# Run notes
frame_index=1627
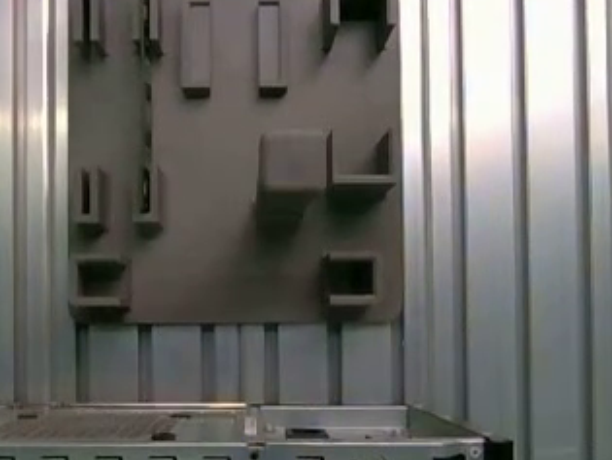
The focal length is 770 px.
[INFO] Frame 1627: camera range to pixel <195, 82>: 0.478 metres
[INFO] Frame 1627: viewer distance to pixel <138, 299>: 0.468 metres
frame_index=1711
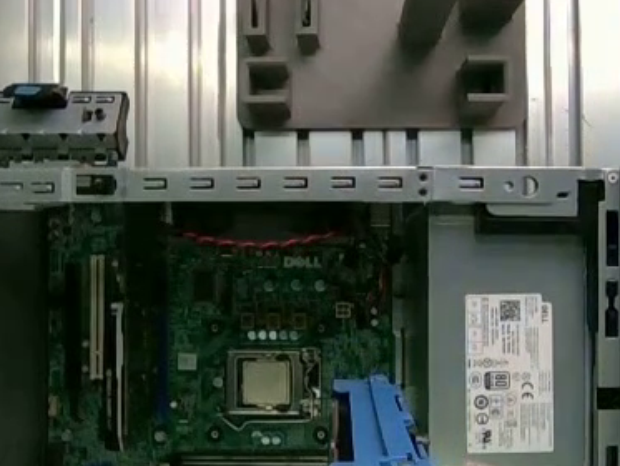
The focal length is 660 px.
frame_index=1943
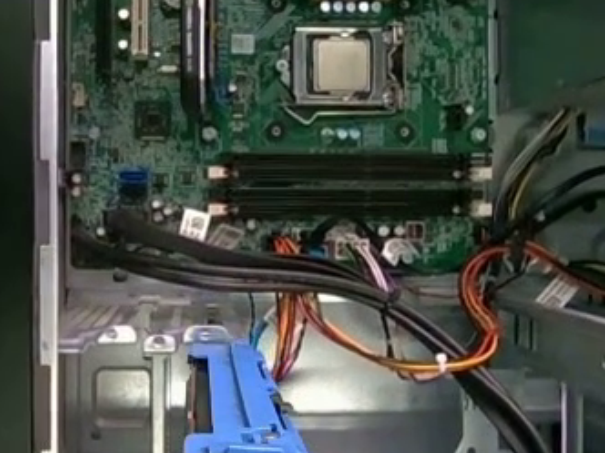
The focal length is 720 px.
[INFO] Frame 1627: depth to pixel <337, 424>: 0.463 metres
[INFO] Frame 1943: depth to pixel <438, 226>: 0.434 metres
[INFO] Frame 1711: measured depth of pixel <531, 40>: 0.479 metres
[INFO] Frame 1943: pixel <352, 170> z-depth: 0.420 metres
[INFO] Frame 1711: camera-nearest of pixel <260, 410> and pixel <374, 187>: pixel <374, 187>
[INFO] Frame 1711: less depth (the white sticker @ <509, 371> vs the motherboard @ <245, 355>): the white sticker
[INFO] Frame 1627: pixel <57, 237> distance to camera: 0.478 metres
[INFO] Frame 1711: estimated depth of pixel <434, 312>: 0.317 metres
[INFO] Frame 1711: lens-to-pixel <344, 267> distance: 0.459 metres
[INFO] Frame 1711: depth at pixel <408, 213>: 0.422 metres
